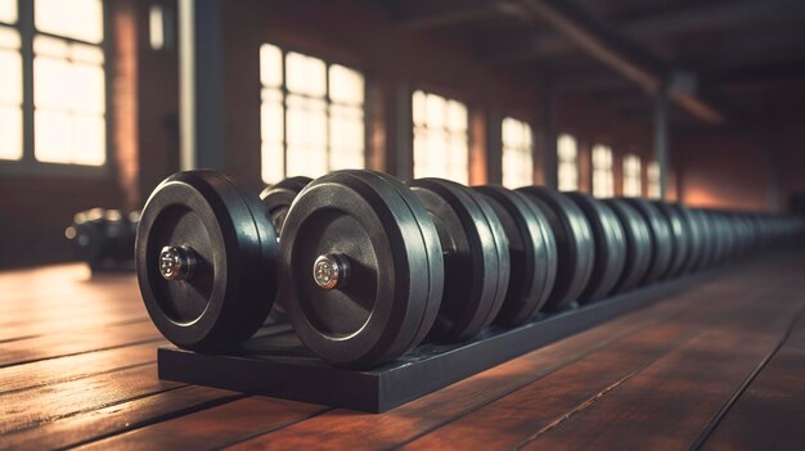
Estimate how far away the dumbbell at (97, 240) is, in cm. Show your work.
Edge pixels: (64, 233), (136, 233)
Actual size ≈ 33.1 cm
Size in pixels = 136 - 64 = 72 px
Focal length ≈ 710 px
Depth = focal length × actual size / size in pixels = 710 × 33.1 / 72 = 326.4 cm
